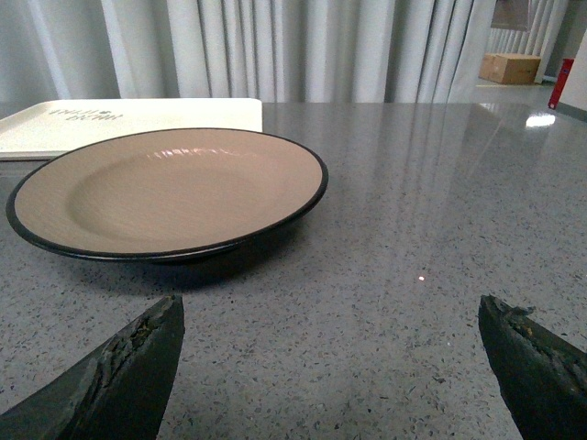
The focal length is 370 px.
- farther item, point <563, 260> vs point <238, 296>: point <563, 260>
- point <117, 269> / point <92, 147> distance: 131 mm
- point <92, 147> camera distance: 318 mm
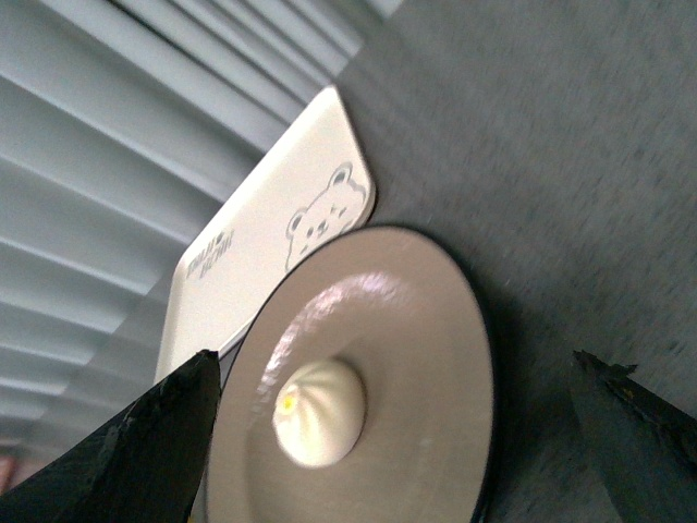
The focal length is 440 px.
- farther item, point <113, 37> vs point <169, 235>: point <169, 235>
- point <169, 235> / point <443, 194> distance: 542 mm
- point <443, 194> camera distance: 302 mm
